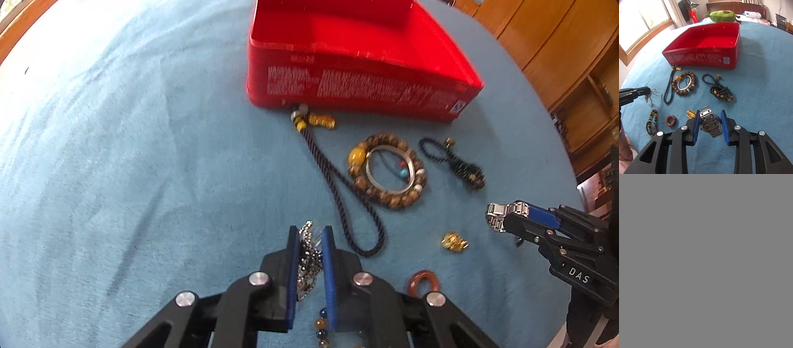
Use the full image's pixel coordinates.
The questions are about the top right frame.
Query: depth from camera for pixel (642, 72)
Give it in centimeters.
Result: 36.4 centimeters
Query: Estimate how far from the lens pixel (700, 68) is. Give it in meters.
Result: 0.242 meters
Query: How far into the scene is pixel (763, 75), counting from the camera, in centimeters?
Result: 17.6 centimeters
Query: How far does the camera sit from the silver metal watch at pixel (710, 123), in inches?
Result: 4.0 inches
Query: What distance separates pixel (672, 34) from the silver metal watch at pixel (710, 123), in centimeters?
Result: 78.4 centimeters
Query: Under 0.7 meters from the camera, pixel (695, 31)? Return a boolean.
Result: True
